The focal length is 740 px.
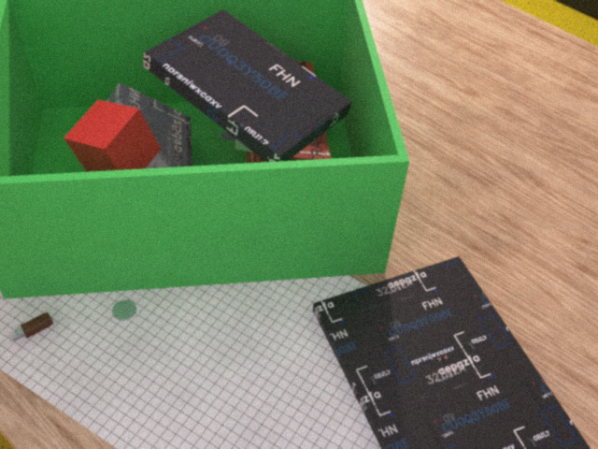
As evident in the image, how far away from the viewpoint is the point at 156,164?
778mm

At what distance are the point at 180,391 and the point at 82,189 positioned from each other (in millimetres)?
211

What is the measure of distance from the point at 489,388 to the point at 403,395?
0.270 ft

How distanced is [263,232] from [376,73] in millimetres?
197

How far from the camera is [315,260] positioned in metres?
0.763

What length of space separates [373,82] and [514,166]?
0.253 m

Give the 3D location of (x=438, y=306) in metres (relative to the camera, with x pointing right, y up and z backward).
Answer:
(0.142, -0.083, -0.753)

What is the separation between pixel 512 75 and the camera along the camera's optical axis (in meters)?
1.022

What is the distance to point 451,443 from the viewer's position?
25.93 inches

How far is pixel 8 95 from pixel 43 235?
0.636ft

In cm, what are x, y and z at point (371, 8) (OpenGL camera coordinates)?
(10.9, 32.5, -111.2)

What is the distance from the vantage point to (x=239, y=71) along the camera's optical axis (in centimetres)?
76.0

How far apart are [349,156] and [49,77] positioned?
383 millimetres

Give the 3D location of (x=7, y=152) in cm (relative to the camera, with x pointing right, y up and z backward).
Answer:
(-30.6, 7.5, -76.6)

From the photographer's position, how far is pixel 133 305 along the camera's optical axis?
753mm

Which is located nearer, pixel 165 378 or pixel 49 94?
pixel 165 378

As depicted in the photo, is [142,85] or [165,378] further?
[142,85]

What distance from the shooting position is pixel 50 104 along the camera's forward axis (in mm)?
934

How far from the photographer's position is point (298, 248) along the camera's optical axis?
744mm

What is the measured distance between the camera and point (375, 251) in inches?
30.01
